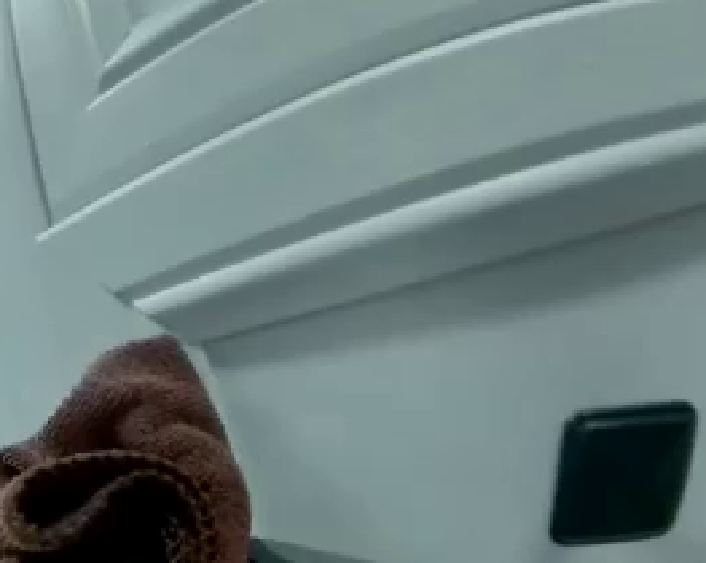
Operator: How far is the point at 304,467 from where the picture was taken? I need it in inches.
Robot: It's roughly 4.0 inches from the lens.
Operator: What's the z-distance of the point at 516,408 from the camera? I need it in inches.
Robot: The camera is 3.8 inches from the point at 516,408.
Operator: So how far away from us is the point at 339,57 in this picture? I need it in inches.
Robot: That's 3.9 inches.
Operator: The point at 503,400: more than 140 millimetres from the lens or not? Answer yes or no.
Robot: no
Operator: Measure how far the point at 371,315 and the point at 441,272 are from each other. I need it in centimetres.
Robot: About 1.9 centimetres, straight-line.
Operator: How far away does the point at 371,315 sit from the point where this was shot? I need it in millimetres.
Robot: It's 101 millimetres away.
